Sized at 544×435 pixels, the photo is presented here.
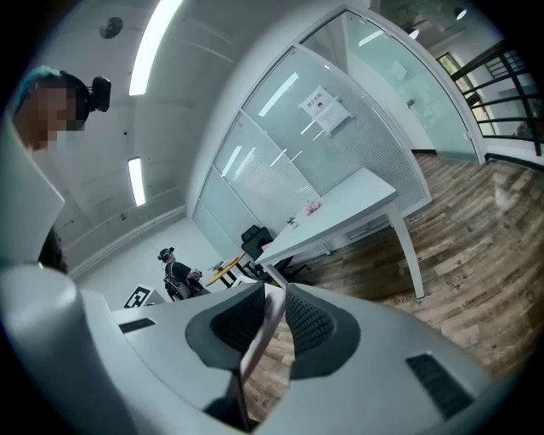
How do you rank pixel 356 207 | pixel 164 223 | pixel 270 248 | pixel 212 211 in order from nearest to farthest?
pixel 356 207
pixel 270 248
pixel 212 211
pixel 164 223

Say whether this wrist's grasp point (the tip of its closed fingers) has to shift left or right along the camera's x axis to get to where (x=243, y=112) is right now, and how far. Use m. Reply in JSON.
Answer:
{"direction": "left", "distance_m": 0.430}

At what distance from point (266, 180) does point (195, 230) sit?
314.7 centimetres

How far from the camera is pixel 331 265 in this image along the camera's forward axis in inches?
60.65

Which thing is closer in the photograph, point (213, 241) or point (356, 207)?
point (356, 207)

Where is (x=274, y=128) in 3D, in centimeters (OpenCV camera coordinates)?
(1.6, -117.5, 146.2)

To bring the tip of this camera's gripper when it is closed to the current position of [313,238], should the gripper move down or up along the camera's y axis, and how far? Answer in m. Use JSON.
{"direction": "down", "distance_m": 0.049}

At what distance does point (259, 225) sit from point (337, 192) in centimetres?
153.3

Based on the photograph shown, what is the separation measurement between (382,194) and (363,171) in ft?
2.55

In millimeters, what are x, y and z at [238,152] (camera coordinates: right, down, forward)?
(-563, -1068, 1876)

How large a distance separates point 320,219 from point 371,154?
106.4cm

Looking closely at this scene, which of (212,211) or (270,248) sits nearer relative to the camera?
(270,248)

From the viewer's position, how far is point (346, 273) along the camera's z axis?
1240 millimetres

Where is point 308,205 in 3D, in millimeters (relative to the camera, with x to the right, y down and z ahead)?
(313, -129, 1142)

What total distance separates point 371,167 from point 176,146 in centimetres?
374.7

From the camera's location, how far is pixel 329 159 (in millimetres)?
1343

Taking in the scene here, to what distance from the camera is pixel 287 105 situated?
1.25 metres

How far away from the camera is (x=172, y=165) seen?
268.6cm

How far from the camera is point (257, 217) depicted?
226.6cm

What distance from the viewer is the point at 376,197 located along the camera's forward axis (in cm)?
46.9

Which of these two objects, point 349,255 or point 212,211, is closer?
point 349,255

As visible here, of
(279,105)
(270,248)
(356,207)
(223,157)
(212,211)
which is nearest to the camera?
(356,207)

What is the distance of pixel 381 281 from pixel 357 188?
812mm

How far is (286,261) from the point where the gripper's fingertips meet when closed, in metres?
1.57

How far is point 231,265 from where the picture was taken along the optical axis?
6.704ft

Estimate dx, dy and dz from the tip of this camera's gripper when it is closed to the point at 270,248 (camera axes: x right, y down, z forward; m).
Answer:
(-0.019, 0.201, 0.993)

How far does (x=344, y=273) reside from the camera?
4.089 ft
